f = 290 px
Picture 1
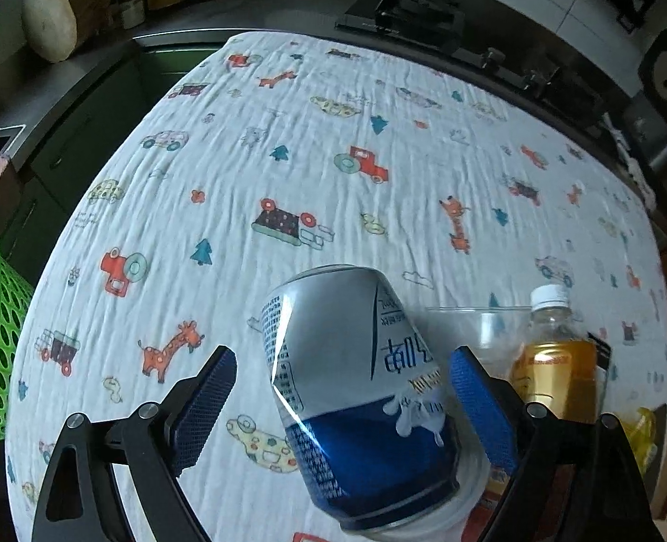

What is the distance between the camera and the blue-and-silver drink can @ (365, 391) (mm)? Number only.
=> 106
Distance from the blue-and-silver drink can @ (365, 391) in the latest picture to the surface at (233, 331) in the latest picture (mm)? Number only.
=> 93
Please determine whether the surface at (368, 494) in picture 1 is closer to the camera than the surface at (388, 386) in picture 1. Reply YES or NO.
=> YES
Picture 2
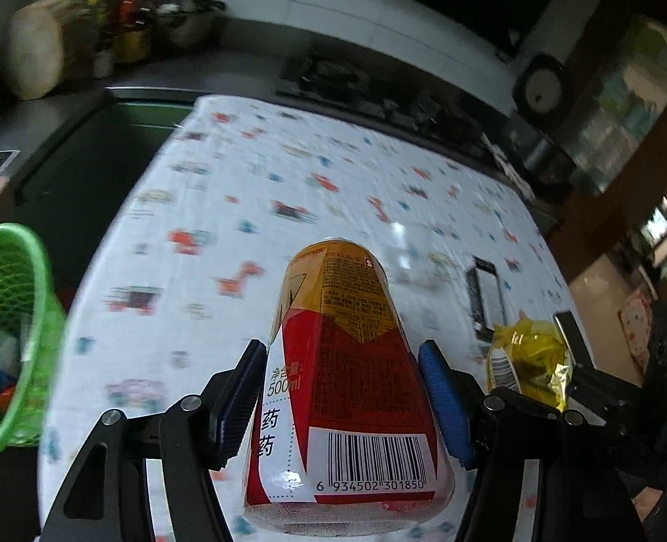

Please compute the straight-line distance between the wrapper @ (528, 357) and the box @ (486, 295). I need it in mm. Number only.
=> 197
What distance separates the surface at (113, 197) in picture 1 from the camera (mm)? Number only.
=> 190
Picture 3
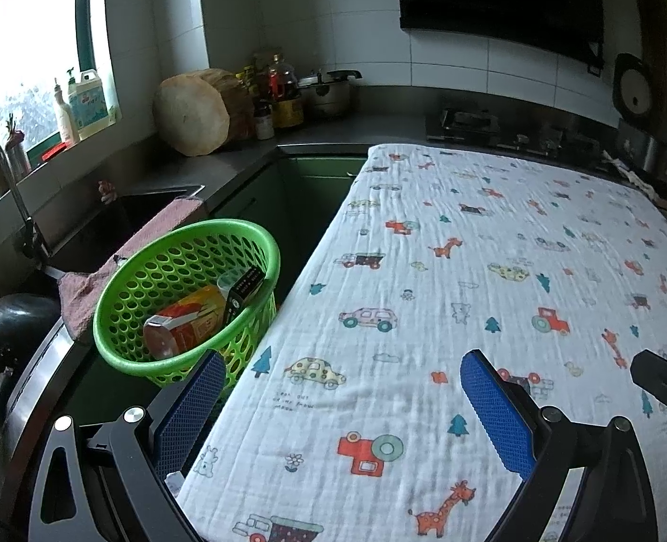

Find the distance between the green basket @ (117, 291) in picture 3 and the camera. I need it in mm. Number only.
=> 339
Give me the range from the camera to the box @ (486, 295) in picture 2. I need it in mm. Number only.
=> 340
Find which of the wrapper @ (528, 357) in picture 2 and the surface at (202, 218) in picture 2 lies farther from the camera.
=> surface at (202, 218) in picture 2
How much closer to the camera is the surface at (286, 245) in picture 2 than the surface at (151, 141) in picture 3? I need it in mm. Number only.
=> 539
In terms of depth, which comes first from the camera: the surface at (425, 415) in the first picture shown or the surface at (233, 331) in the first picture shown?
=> surface at (425, 415) in the first picture shown
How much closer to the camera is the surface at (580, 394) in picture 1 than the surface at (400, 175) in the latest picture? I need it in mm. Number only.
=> 411
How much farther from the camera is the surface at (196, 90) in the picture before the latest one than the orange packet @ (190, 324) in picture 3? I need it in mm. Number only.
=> 182
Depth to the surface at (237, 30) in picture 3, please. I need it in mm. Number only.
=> 824
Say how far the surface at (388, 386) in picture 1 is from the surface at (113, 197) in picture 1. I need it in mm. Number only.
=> 247
